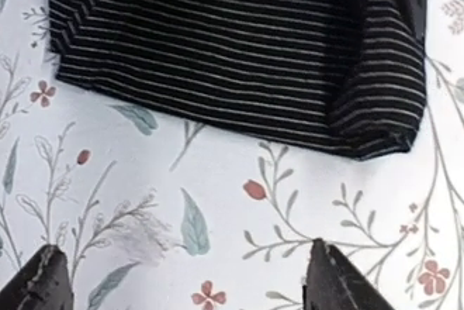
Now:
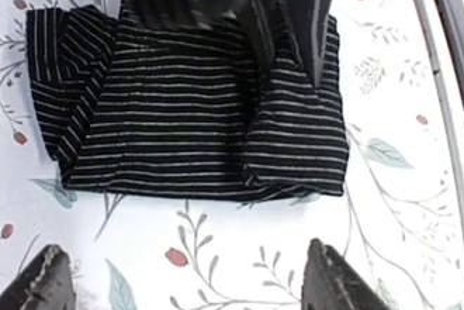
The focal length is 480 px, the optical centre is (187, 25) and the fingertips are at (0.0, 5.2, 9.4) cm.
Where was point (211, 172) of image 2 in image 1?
[294, 112]
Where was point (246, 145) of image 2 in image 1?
[331, 88]
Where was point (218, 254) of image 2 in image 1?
[298, 189]
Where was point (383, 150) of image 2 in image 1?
out of view
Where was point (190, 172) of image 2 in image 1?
[273, 111]
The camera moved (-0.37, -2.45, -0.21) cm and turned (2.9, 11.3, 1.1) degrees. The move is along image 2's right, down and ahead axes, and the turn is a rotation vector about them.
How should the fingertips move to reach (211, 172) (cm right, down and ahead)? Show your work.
Same point in image 1: (294, 112)
Lens distortion: too large to triangulate
Estimated depth ≈ 22.2 cm
Right of the camera ≈ 1.1 cm
Down from the camera ≈ 7.0 cm
Offset = (right, down, depth) - fingertips = (1.1, 7.0, 22.2) - (0.0, 5.2, 9.4) = (1.1, 1.8, 12.8) cm
Between the fingers? no
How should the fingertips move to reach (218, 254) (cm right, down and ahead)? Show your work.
Same point in image 1: (298, 189)
Lens distortion: too large to triangulate
Estimated depth ≈ 21.2 cm
Right of the camera ≈ 1.5 cm
Down from the camera ≈ 10.9 cm
Offset = (right, down, depth) - fingertips = (1.5, 10.9, 21.2) - (0.0, 5.2, 9.4) = (1.5, 5.7, 11.8) cm
Between the fingers? no
